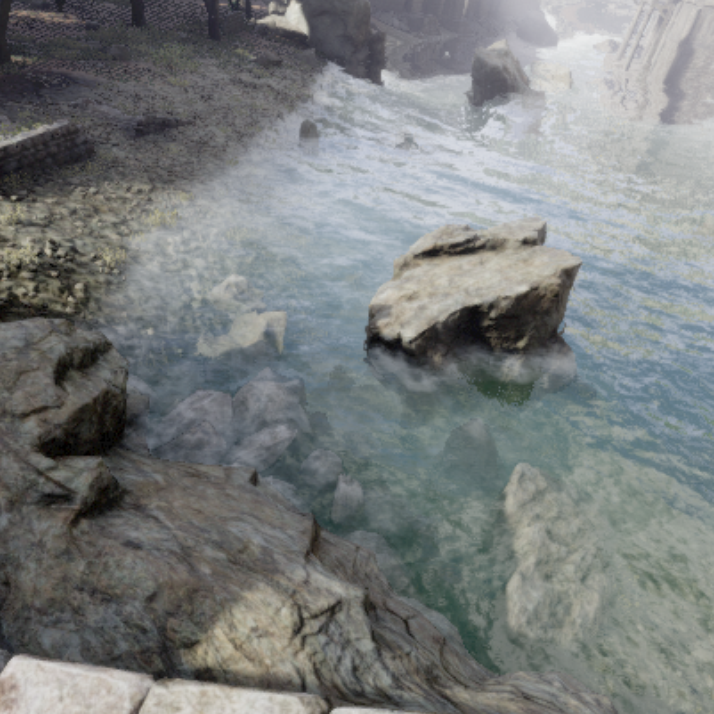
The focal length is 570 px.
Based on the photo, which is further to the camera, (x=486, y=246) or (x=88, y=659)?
(x=486, y=246)

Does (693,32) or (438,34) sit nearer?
(693,32)

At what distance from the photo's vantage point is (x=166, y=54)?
20.6 metres

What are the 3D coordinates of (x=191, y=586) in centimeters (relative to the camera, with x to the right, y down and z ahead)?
(-110, 153, 354)

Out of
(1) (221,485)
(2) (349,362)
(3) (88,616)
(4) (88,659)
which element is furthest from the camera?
(2) (349,362)

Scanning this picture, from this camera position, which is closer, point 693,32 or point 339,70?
point 339,70

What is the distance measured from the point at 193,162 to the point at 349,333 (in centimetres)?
664

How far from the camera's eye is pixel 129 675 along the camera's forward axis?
6.55 ft

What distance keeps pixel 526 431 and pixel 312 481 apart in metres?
4.05

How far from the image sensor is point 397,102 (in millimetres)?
31015

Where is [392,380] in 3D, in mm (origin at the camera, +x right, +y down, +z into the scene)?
(543, 429, 9408)

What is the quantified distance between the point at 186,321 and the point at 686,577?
26.3 feet

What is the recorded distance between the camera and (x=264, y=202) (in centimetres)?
1407

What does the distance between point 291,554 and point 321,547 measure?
0.70 m

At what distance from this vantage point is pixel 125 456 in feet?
17.7

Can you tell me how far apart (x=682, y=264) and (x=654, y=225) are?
3905 mm

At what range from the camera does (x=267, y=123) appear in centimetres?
1925

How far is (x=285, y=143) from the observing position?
60.2 ft

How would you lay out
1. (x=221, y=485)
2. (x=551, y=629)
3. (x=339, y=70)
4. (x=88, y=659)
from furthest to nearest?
(x=339, y=70) → (x=551, y=629) → (x=221, y=485) → (x=88, y=659)

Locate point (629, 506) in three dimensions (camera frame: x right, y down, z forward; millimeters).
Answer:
(3857, 2185, 8281)

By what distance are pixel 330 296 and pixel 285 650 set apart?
29.2 ft

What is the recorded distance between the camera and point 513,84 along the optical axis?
34150mm

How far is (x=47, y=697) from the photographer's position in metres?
1.95
